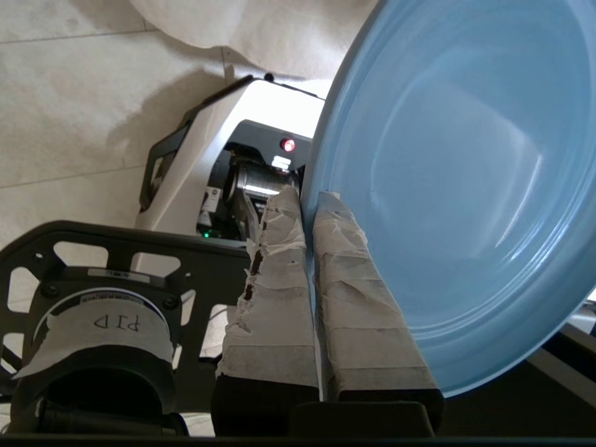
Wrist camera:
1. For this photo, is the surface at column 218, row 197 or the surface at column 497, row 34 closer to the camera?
The surface at column 497, row 34
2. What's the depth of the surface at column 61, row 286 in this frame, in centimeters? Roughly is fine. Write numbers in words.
Twenty-five centimetres
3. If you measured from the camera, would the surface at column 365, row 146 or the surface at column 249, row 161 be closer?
The surface at column 365, row 146
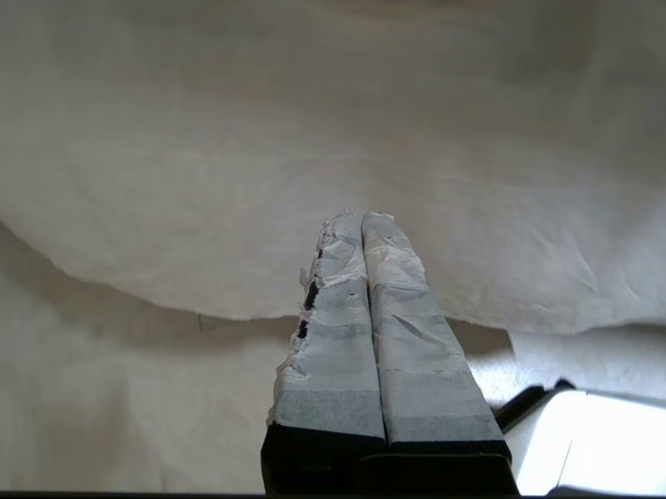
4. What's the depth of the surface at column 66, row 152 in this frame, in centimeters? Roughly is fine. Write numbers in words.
Thirty-three centimetres
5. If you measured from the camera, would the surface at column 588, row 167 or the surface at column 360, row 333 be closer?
The surface at column 360, row 333
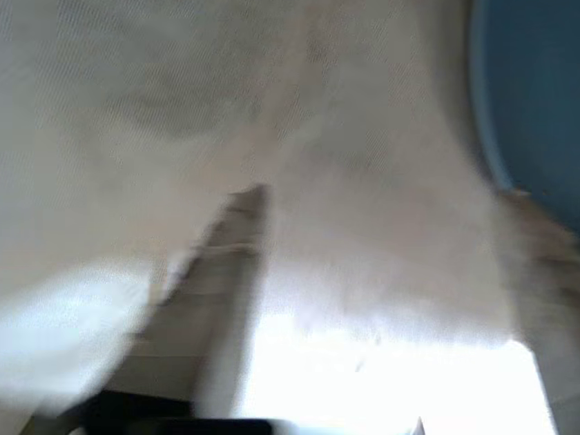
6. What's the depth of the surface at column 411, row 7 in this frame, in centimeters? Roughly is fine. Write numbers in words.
Sixteen centimetres
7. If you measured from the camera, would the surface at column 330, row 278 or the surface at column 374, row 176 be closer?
The surface at column 374, row 176
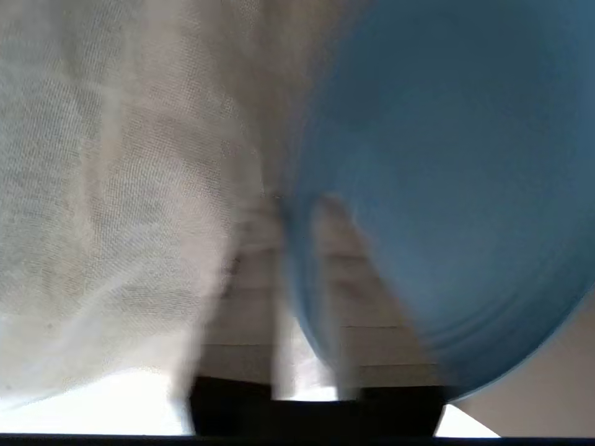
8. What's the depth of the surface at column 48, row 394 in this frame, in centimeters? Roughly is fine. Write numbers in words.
Sixteen centimetres
